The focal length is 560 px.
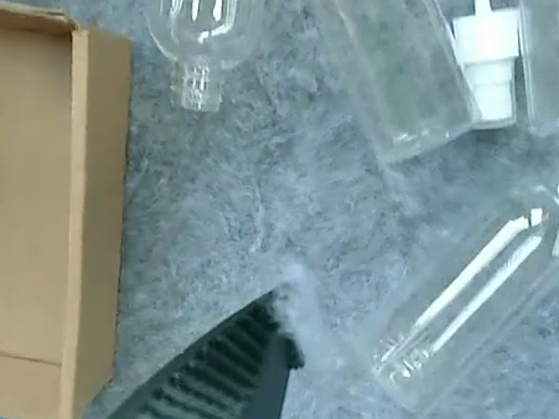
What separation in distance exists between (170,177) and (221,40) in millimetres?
62

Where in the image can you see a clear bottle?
(464, 294)

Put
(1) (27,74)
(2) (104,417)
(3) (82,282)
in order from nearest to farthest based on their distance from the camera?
(3) (82,282) → (1) (27,74) → (2) (104,417)

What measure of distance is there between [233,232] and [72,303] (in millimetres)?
69

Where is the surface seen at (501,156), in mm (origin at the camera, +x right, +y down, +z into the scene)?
(90, -21, 222)

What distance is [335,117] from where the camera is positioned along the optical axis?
0.748ft

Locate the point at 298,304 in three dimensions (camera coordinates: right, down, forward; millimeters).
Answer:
(8, 42, 248)

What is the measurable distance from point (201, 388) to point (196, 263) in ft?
0.504

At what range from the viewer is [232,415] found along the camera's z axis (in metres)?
0.095

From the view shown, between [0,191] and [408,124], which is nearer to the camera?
[408,124]

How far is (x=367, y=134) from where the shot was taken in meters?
0.228

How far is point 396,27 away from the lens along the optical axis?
21.7 centimetres

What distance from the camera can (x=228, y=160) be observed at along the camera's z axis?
0.784 feet

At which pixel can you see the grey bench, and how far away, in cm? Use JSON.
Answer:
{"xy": [236, 202], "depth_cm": 24.3}

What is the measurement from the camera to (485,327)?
0.238m

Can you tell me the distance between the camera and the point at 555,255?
0.226m

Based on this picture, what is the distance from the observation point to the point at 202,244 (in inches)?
9.80

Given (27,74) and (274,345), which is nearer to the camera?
(274,345)

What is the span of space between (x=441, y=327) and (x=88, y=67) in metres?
0.174
